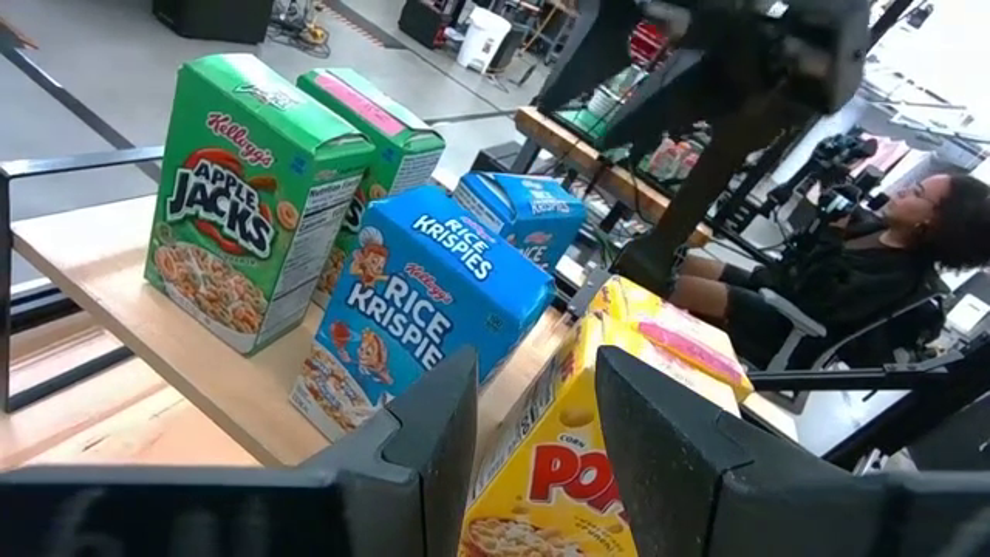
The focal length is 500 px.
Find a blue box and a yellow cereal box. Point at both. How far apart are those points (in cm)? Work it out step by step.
Blue box: at (441, 291), depth: about 18.8 cm
Yellow cereal box: at (634, 307), depth: about 22.2 cm
Offset in the image plane: about 8.2 cm
Depth offset = 22.2 - 18.8 = 3.4 cm
Straight-line distance = sqrt(offset in the image plane^2 + depth offset^2) = sqrt(8.2^2 + 3.4^2) = 8.9 cm
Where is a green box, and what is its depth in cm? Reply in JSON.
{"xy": [266, 155], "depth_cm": 20.7}
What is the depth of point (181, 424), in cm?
36.6
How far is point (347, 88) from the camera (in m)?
0.259
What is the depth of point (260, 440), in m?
0.229
